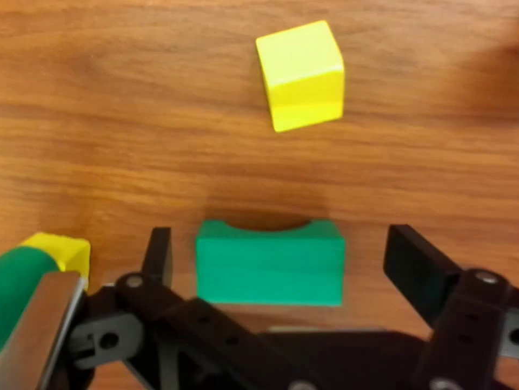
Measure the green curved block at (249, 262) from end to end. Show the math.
Actual size ≈ 5.8 cm
Endpoints: (196, 262), (344, 262)
Size in the image = 344 − 196 = 148 px
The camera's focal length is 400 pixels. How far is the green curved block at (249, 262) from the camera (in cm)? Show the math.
Depth = focal length × actual size / size in the image = 400 × 5.8 / 148 = 15.7 cm
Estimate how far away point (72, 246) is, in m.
0.190
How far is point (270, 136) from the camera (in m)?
0.178
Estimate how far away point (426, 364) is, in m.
0.074
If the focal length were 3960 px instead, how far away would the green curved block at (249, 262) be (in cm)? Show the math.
Depth = focal length × actual size / size in the image = 3960 × 5.8 / 148 = 155.2 cm
